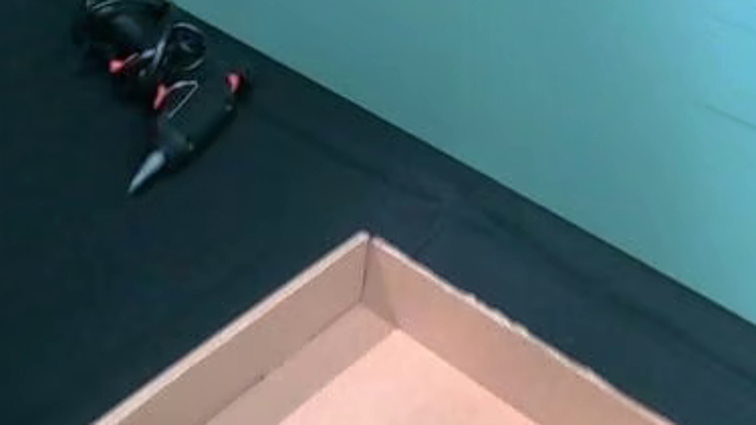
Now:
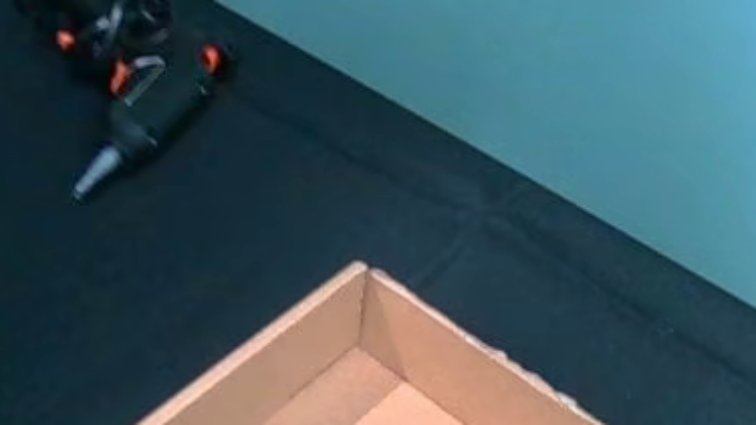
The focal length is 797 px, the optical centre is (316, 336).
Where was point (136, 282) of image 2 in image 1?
[183, 256]
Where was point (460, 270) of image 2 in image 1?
[439, 248]
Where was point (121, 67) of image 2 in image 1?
[162, 89]
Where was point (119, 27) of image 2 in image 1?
[162, 56]
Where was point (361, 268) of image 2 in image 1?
[365, 237]
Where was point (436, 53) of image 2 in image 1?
[414, 81]
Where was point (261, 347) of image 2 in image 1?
[291, 292]
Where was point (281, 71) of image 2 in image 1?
[289, 92]
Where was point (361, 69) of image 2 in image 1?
[347, 95]
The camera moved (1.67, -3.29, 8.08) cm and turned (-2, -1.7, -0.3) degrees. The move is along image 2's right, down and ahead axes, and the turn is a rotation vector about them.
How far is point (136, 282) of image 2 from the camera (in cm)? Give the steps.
Match in image 1: (183, 256)
Lens distortion: small
With the camera's turn undone = (183, 256) rotated by (2, 1.7, 0.3) degrees = (207, 228)
Parallax in x = 207 - 136 = 71 px
Pixels from centre = 207 - 316 = -109 px
Depth = (focal length * move right - pixels from centre * move ahead) / parallax = (797 * 1.67 - (-109) * 8.08) / 71 = (1330.99 - (-880.72)) / 71 = 2211.71 / 71 = 31.2 cm
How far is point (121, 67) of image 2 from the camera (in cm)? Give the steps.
Match in image 1: (162, 89)
Lens distortion: small
With the camera's turn undone = (162, 89) rotated by (2, 1.7, 0.3) degrees = (186, 59)
Parallax in x = 186 - 121 = 65 px
Pixels from centre = 186 - 316 = -130 px
Depth = (focal length * move right - pixels from centre * move ahead) / parallax = (797 * 1.67 - (-130) * 8.08) / 65 = (1330.99 - (-1050.4)) / 65 = 2381.39 / 65 = 36.6 cm
